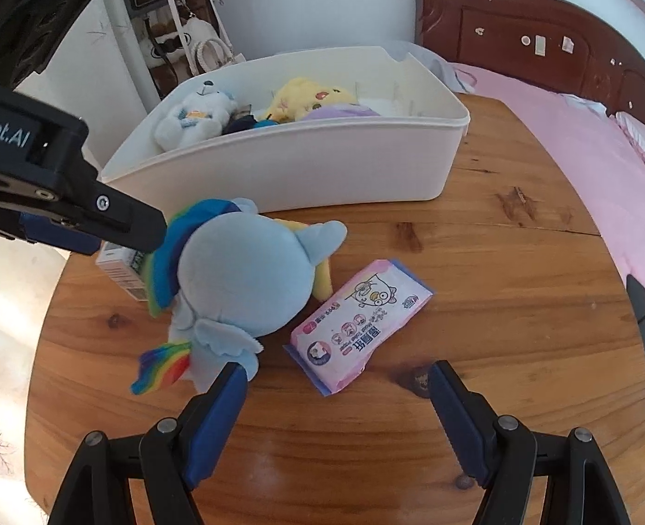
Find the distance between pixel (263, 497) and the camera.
0.122 m

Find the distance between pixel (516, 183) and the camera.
0.238 m

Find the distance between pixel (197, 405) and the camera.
0.077 m

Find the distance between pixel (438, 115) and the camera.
0.220 m

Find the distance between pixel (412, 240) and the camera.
0.207 m

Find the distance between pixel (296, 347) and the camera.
0.148 m

